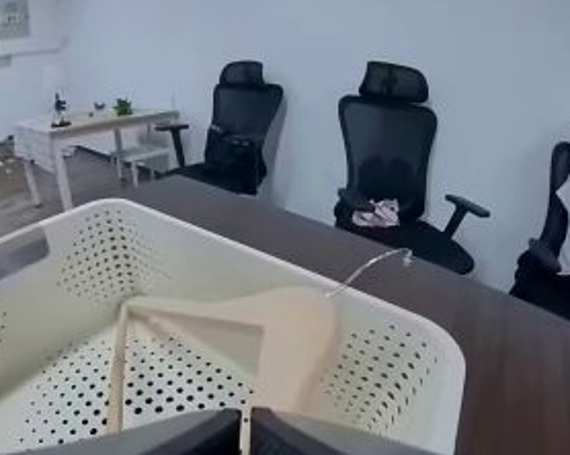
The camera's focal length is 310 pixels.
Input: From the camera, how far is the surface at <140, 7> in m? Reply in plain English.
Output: Looks like 2.38m.
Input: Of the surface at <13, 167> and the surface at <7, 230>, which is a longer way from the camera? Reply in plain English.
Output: It would be the surface at <13, 167>.
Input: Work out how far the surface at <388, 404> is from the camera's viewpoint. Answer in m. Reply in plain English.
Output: Maybe 0.21m.
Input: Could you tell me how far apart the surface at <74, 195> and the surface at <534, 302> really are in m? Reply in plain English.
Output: Somewhere around 3.39m.
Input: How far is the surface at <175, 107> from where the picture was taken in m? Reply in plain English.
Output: Roughly 2.51m from the viewpoint.
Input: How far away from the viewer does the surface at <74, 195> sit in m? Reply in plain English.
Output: Somewhere near 2.55m.
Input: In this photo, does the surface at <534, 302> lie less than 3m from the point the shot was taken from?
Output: yes
